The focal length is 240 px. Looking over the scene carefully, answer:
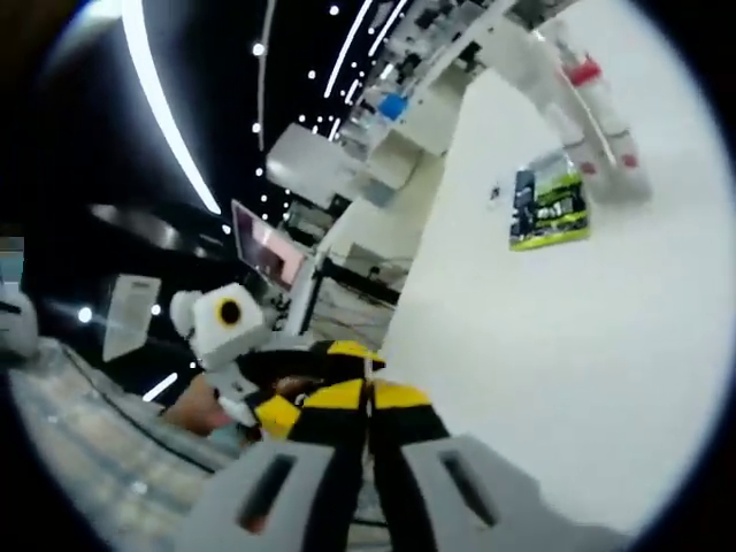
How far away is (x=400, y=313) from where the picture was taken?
0.474 metres

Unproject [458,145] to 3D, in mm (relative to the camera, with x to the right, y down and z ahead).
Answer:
(246, -354, 560)

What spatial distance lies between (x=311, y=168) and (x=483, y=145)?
427.7 cm

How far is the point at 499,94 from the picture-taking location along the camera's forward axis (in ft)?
1.417

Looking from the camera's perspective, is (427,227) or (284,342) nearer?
(284,342)

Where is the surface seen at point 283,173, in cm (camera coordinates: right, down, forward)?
(-165.9, -197.6, 419.3)

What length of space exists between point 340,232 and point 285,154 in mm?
3160

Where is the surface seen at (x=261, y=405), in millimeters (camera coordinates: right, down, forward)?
(-68, 84, 126)

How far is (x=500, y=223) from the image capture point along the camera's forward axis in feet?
1.010

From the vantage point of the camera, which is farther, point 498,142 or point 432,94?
point 432,94

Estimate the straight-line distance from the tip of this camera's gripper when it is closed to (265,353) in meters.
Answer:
0.131

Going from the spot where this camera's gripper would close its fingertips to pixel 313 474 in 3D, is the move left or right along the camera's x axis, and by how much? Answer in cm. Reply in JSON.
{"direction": "left", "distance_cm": 2.5}

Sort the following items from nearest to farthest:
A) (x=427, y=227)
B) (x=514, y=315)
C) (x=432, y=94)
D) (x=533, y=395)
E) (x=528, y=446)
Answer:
(x=528, y=446) < (x=533, y=395) < (x=514, y=315) < (x=427, y=227) < (x=432, y=94)

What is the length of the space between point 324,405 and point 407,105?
10.130ft

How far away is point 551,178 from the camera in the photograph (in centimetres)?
22.7

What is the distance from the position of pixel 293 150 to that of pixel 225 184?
1459 mm

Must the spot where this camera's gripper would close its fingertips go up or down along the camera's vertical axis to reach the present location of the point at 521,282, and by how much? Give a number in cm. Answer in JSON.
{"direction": "up", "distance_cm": 4.6}

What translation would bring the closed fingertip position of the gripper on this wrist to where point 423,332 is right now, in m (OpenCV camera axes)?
(0.078, 0.039, 0.246)

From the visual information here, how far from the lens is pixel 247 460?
0.046m

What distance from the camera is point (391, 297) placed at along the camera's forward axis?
0.787 m

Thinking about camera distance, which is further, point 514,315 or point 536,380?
point 514,315

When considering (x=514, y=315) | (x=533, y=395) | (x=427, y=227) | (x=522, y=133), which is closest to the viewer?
(x=533, y=395)

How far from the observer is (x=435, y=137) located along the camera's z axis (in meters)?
2.368

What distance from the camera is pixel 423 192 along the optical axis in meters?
2.699

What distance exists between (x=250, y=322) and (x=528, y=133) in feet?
1.613

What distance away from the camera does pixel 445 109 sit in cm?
195.8

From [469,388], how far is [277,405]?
210mm
